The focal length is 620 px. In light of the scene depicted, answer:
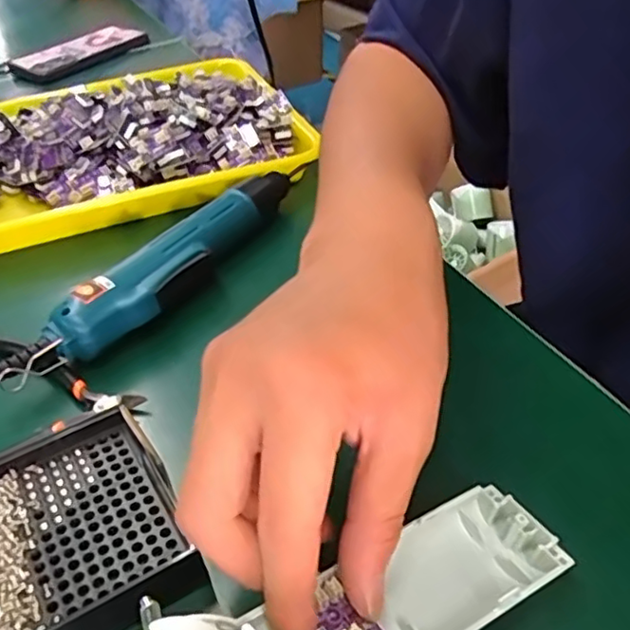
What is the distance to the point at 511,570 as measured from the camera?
231mm

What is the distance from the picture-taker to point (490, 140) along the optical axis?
0.368 m

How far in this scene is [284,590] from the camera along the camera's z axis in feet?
0.589

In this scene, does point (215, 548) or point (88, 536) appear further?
point (88, 536)

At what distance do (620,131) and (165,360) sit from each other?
0.838ft

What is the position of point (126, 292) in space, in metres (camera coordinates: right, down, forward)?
(-0.105, -0.011, 0.332)

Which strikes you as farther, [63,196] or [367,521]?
[63,196]

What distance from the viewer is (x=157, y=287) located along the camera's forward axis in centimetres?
33.9

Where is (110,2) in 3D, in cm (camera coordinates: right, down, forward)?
(-34.1, -51.1, 101.7)

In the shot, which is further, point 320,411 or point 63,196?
point 63,196

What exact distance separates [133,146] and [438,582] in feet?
1.251

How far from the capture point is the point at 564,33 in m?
0.293

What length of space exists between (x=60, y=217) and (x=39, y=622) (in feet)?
0.919

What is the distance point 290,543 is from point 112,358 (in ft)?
0.652

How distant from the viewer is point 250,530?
18.6 cm

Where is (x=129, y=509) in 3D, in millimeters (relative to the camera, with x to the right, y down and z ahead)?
(-78, 82, 246)

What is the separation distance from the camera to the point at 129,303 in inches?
12.87

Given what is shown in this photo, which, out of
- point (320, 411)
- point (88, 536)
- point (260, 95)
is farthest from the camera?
point (260, 95)

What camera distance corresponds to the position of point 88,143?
1.560ft

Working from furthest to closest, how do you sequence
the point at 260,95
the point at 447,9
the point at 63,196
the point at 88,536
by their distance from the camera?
the point at 260,95 > the point at 63,196 > the point at 447,9 > the point at 88,536

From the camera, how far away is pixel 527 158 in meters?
0.338

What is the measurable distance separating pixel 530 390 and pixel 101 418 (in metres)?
0.218

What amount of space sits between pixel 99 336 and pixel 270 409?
0.576ft
